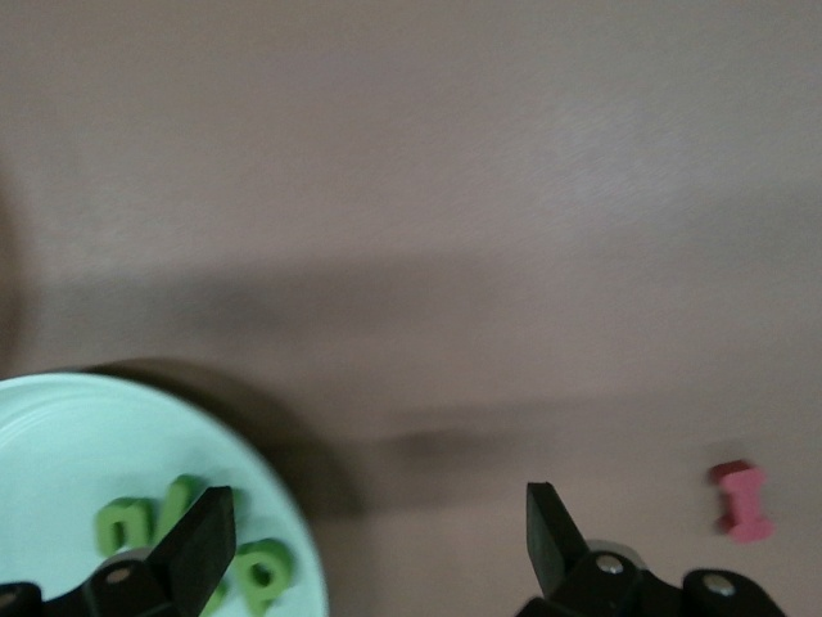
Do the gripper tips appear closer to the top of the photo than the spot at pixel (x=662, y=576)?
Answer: Yes
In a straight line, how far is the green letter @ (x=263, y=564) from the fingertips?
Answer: 9.6 centimetres
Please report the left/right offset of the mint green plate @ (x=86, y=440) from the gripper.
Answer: Left 13.4 centimetres
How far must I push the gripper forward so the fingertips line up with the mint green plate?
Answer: 5.7 centimetres
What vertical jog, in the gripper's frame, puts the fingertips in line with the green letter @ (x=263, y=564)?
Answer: Down 6.0 centimetres
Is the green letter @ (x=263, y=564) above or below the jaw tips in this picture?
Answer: Below
